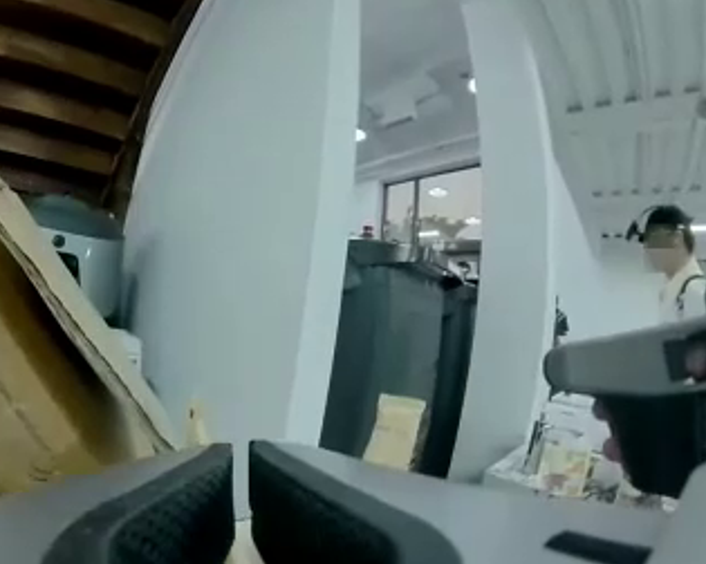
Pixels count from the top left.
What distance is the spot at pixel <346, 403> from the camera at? 85.6 cm
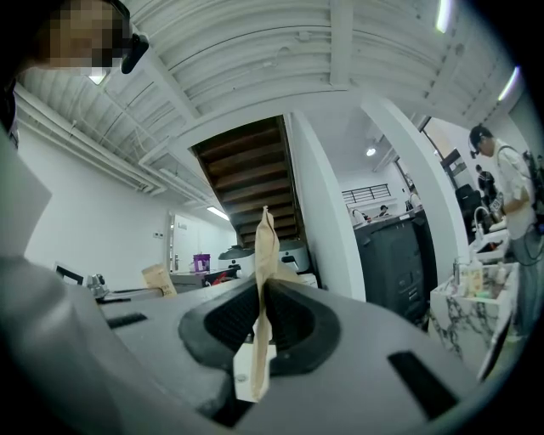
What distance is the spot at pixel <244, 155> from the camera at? 167.5 cm
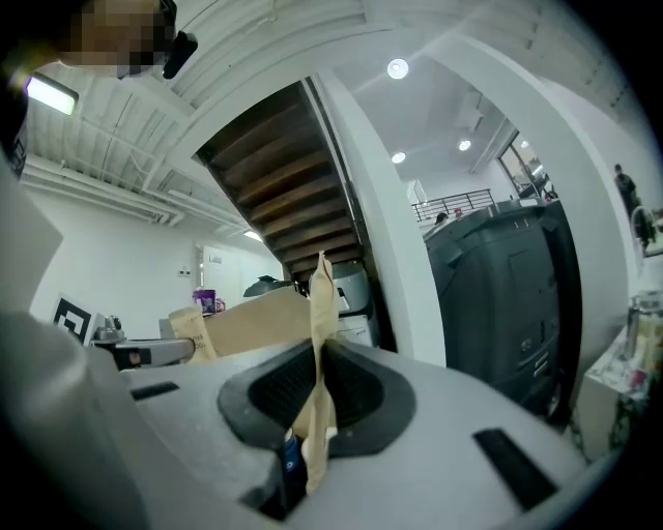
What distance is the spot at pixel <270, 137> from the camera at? 120.1 cm
